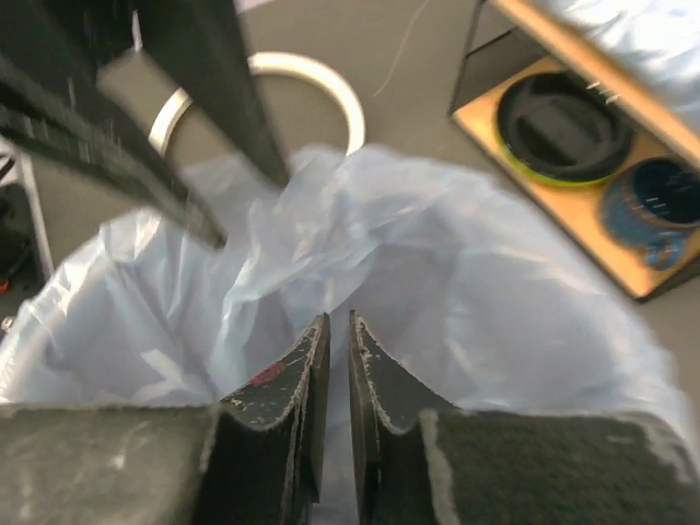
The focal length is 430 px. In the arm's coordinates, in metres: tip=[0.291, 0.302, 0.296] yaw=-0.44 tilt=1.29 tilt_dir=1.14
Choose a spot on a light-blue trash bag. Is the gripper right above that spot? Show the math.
Light-blue trash bag: pixel (473, 289)
Spot straight below the gripper: (352, 407)
Gap right in the image ≈ 0.057 m
Gap up in the image ≈ 0.026 m
Image right, in the arm's axes = (cos(yaw), sin(yaw)) = (cos(-0.44), sin(-0.44)) = (0.905, -0.426)
Image up, in the arm's axes = (-sin(yaw), cos(yaw)) = (0.426, 0.905)
Move = gap right × image right + gap up × image up = 0.057 × (0.905, -0.426) + 0.026 × (0.426, 0.905) = (0.063, -0.001) m
New position = tip + move = (0.291, 0.302) + (0.063, -0.001) = (0.354, 0.301) m
Length of the move = √(0.063² + (-0.001)²) = 0.063 m
Lined up (within 0.02 m)? 0.063 ≥ 0.02, so no
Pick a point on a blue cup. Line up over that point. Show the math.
Blue cup: pixel (650, 205)
Spot straight below the gripper: (352, 407)
Gap right in the image ≈ 0.274 m
Gap up in the image ≈ 0.168 m
Image right, in the arm's axes = (cos(yaw), sin(yaw)) = (cos(-0.44), sin(-0.44)) = (0.905, -0.426)
Image up, in the arm's axes = (-sin(yaw), cos(yaw)) = (0.426, 0.905)
Move = gap right × image right + gap up × image up = 0.274 × (0.905, -0.426) + 0.168 × (0.426, 0.905) = (0.320, 0.035) m
New position = tip + move = (0.291, 0.302) + (0.320, 0.035) = (0.611, 0.337) m
Length of the move = √(0.320² + 0.035²) = 0.322 m
Lined up before moving (within 0.02 m)? 0.322 ≥ 0.02, so no
